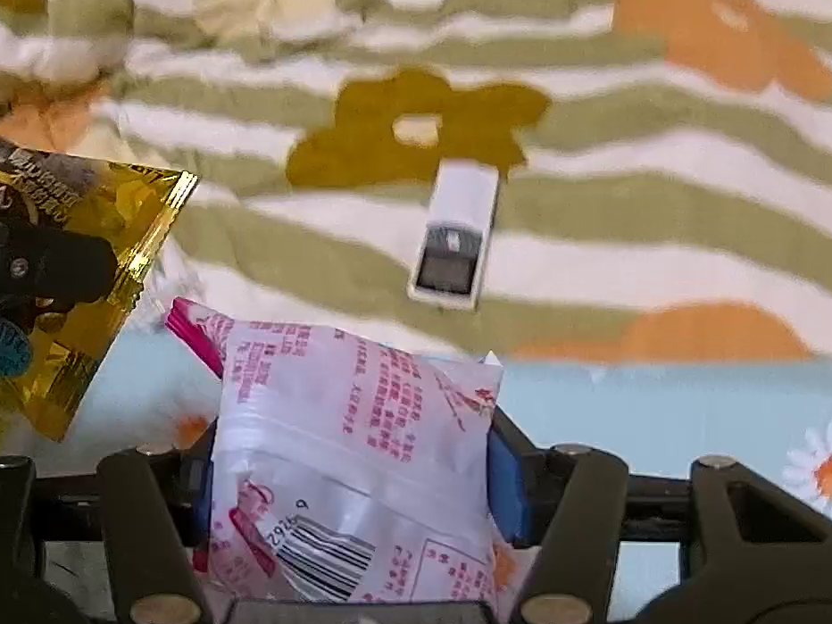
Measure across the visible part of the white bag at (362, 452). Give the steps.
Actual span ≈ 4.7 cm
Endpoints: (213, 449), (486, 456)
Span in pixels = sqrt((486 - 213)^2 + (456 - 449)^2) = 273 px
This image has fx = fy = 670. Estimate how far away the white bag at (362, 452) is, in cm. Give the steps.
Depth = focal length * actual span / span in pixels = 670 * 4.7 / 273 = 11.5 cm
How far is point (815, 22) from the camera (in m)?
0.671
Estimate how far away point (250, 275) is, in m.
0.586
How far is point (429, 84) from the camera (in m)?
0.747
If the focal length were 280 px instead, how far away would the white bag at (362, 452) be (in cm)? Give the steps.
Depth = focal length * actual span / span in pixels = 280 * 4.7 / 273 = 4.8 cm
